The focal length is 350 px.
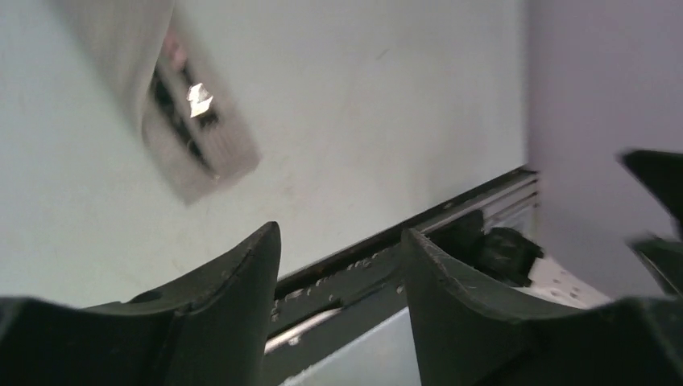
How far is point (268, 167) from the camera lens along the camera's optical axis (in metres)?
0.407

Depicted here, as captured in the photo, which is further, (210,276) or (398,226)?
(398,226)

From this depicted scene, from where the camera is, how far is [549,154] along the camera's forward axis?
737mm

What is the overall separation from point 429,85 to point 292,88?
0.237 meters

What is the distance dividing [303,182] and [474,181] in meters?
0.359

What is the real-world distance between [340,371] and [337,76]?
42.6 centimetres

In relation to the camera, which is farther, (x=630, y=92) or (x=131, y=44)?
(x=630, y=92)

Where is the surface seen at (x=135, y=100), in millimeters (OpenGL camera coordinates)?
(-194, 88, -321)

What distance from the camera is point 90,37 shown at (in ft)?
0.967

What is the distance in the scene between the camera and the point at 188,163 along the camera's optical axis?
34.0cm

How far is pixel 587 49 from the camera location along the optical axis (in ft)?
2.044

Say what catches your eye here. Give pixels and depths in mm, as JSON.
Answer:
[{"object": "case", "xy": [187, 137], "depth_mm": 336}, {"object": "utensils", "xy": [193, 104], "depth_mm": 335}]

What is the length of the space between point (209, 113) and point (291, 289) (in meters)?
0.243

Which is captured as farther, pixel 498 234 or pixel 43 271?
pixel 498 234

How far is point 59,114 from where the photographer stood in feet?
0.955

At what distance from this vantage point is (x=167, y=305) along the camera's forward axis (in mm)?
67

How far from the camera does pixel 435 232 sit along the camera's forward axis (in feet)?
1.934

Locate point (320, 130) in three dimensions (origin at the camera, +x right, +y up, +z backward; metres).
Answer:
(-0.029, 0.081, -0.439)
